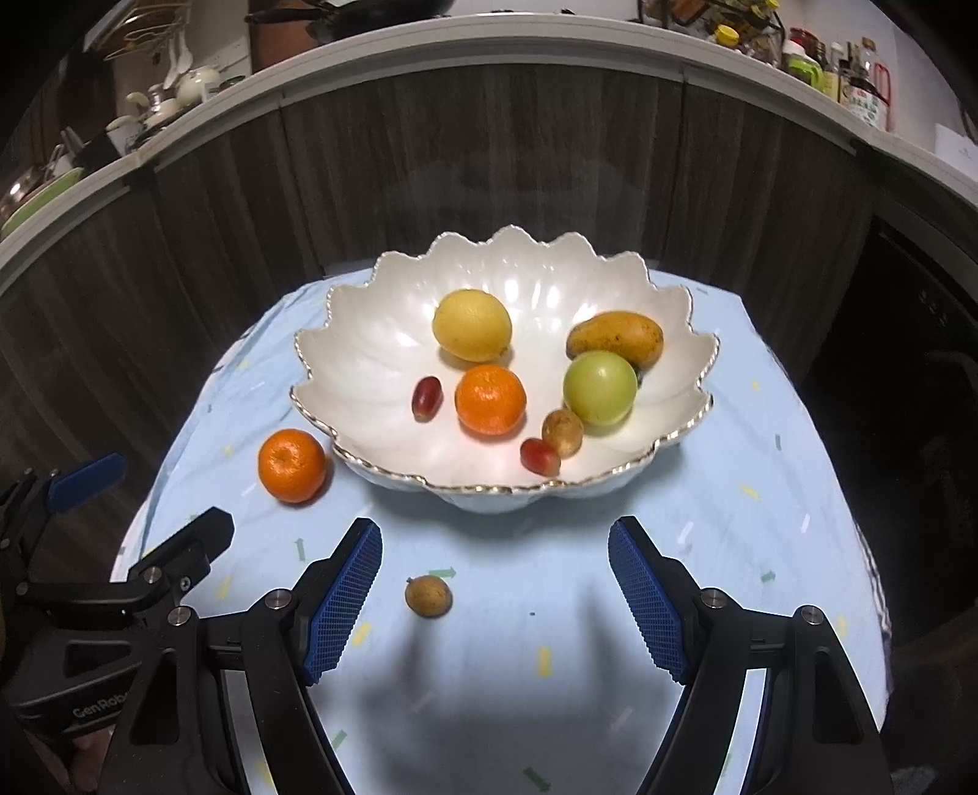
Not the length, the width: how wide is the orange near [490, 399]? Reply in plain English.
Answer:
Best guess: 4.5 centimetres.
Between the small brown fruit near [426, 594] and the orange near [490, 399], what's closest to the camera? Reply in plain English.
Answer:
Looks like the small brown fruit.
For this image, determine the depth of the white scalloped bowl near [375, 346]. Reply in plain English.
Answer:
Estimated at 29.3 centimetres.
